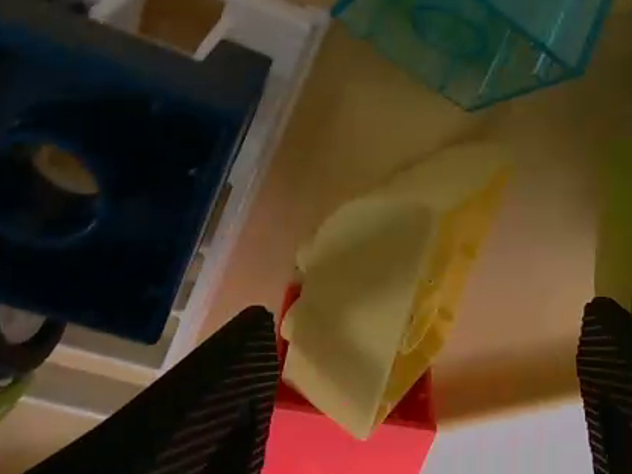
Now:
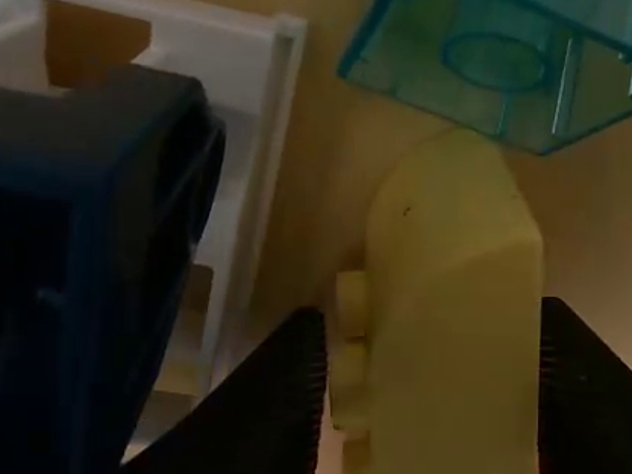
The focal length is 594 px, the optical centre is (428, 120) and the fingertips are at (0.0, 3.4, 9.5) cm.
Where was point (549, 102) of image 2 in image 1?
[480, 72]
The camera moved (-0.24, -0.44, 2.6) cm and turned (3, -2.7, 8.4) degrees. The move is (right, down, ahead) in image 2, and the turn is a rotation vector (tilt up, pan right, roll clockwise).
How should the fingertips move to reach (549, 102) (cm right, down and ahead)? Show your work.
In image 1: (480, 72)
Lens distortion: small
Corrected for the turn = (480, 72) rotated by (-3, 2.7, -8.4) degrees = (503, 94)
Parallax in x = 503 - 549 = -46 px
Pixels from centre = 503 - 428 = 75 px
Depth = (focal length · move right - pixels from centre · move ahead) / parallax = (594 · (-0.24) - 75 · 2.6) / (-46) = (-142.56 - 195) / (-46) = -337.56 / (-46) = 7.3 cm
Right of the camera = (x - centre x) · depth / focal length = (549 - 428) · 7.3 / 594 = 1.5 cm
Down from the camera = (y - centre y) · depth / focal length = (102 - 120) · 7.3 / 594 = -0.2 cm
From the fingertips = (right, down, depth) - fingertips = (1.5, -0.2, 7.3) - (0.0, 3.4, 9.5) = (1.5, -3.6, -2.2) cm
Would the fingertips close on that exact spot? no
